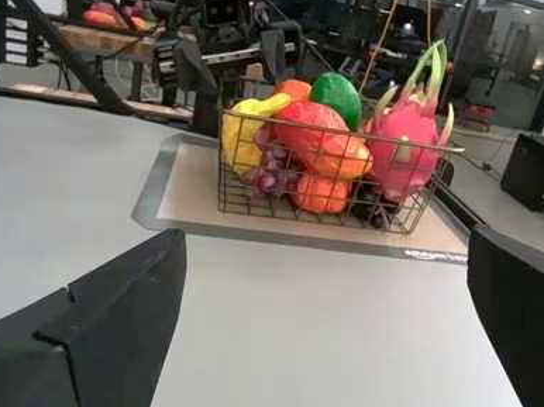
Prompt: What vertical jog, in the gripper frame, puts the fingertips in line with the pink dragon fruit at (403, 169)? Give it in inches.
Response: Shift 4.6 in down.

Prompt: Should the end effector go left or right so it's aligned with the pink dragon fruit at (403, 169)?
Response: It's right for the pink dragon fruit at (403, 169).

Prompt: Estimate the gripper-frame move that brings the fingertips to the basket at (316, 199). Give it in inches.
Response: You'd move 0.6 in right, 6.3 in down and 15.3 in forward.

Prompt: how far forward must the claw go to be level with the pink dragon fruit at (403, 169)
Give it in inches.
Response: Looks like 14.8 in.

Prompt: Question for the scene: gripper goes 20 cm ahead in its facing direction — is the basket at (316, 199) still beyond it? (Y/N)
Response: Y

